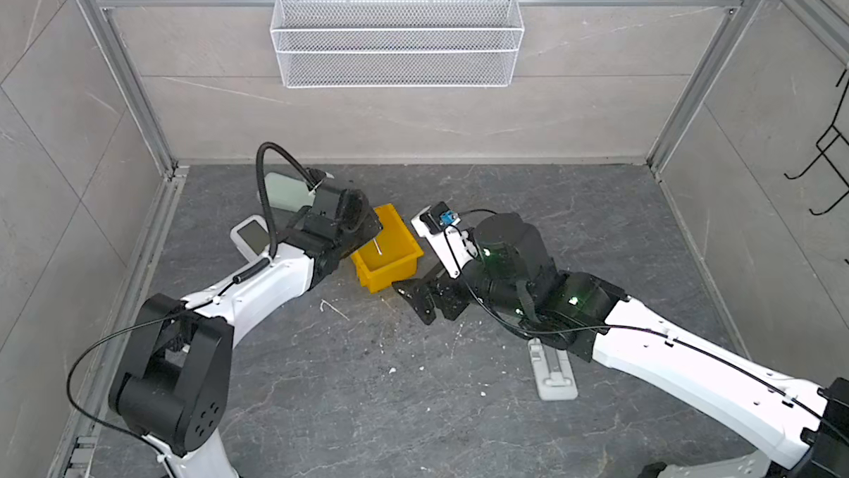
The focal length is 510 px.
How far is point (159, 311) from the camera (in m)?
0.49
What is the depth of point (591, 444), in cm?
83.5
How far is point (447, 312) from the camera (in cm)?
65.8
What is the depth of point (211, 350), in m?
0.47
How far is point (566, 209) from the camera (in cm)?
115.2
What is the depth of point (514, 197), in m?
1.17
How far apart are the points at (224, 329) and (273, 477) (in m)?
0.44
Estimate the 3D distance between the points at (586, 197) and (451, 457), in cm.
65.3
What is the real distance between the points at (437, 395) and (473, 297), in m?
0.32
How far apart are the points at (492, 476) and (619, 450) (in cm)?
21.2
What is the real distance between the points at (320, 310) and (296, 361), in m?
0.11
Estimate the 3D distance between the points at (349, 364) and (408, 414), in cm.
13.6
